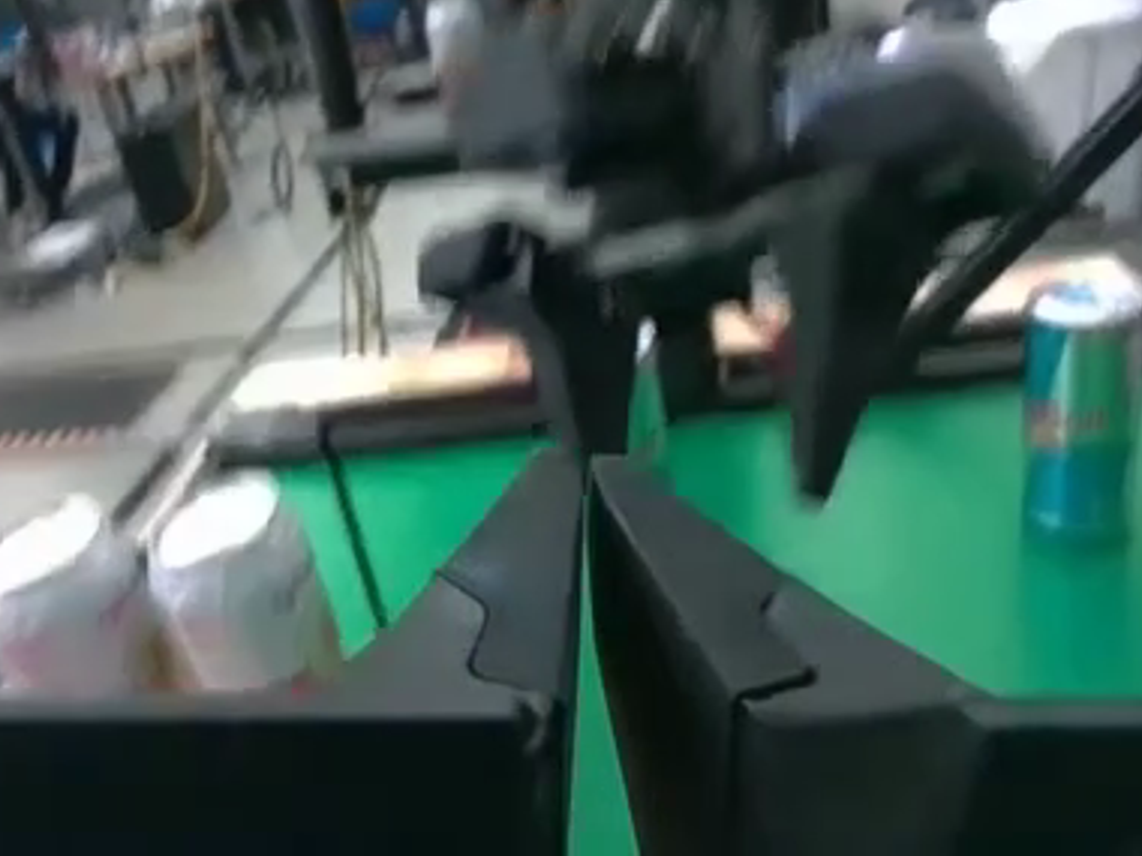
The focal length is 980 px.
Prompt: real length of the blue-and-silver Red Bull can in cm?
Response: 13.8

